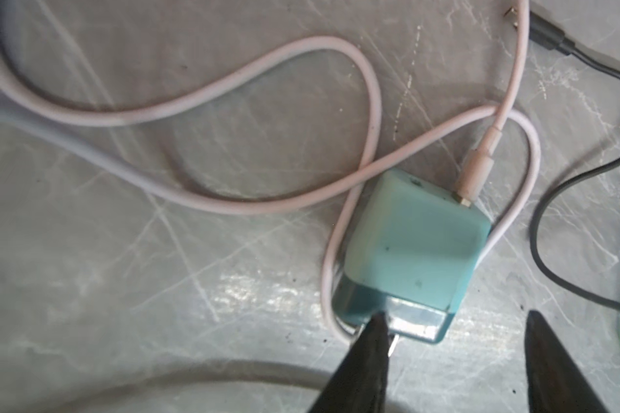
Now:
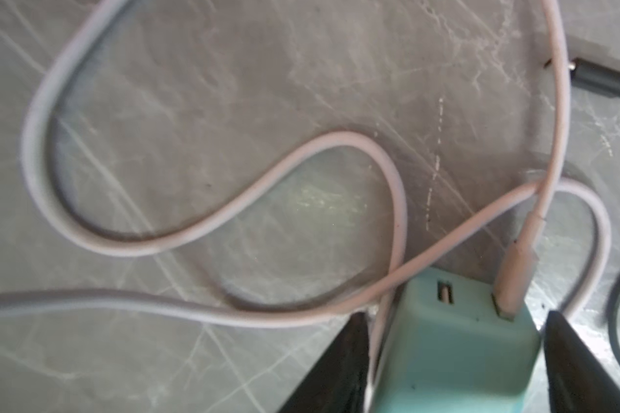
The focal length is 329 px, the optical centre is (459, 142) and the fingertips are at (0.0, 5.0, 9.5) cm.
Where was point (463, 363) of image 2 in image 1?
[428, 233]
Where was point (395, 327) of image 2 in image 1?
[371, 205]
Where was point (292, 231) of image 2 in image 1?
[266, 125]
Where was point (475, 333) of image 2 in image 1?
[443, 208]
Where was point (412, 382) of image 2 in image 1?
[387, 245]
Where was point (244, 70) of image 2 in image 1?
out of view
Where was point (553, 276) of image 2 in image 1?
[493, 192]
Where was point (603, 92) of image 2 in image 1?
[545, 43]
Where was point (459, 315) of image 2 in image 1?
[430, 193]
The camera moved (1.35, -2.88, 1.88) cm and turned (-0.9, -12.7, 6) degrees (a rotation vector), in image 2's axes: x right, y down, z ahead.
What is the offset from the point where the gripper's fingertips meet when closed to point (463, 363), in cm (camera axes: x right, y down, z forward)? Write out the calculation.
Same point in image 1: (428, 233)
Lens distortion: small
Corrected for the turn = (428, 233) rotated by (0.9, 12.7, -6) degrees = (511, 227)
Disparity in y = 227 − 363 = -136 px
Pixels from centre = 227 − 142 = 85 px
Depth = (focal length × move down − pixels from centre × move ahead) ÷ disparity = (329 × (-2.88) − 85 × 1.88) ÷ (-136) = (-947.52 − 159.8) ÷ (-136) = -1107.32 ÷ (-136) = 8.1 cm
Right of the camera ≈ 0.1 cm
Down from the camera ≈ 5.1 cm
Offset = (right, down, depth) − fingertips = (0.1, 5.1, 8.1) − (0.0, 5.0, 9.5) = (0.1, 0.1, -1.4) cm
Would closing now pinch that exact spot? yes
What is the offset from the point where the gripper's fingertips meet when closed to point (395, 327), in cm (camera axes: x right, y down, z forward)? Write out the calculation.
Same point in image 1: (371, 205)
Lens distortion: small
Corrected for the turn = (371, 205) rotated by (0.9, 12.7, -6) degrees = (452, 203)
Disparity in y = 203 − 327 = -124 px
Pixels from centre = 203 − 142 = 61 px
Depth = (focal length × move down − pixels from centre × move ahead) ÷ disparity = (329 × (-2.88) − 61 × 1.88) ÷ (-124) = (-947.52 − 114.68) ÷ (-124) = -1062.2 ÷ (-124) = 8.6 cm
Right of the camera ≈ -1.7 cm
Down from the camera ≈ 4.5 cm
Offset = (right, down, depth) − fingertips = (-1.7, 4.5, 8.6) − (0.0, 5.0, 9.5) = (-1.7, -0.5, -0.9) cm
Would closing now pinch that exact spot? yes
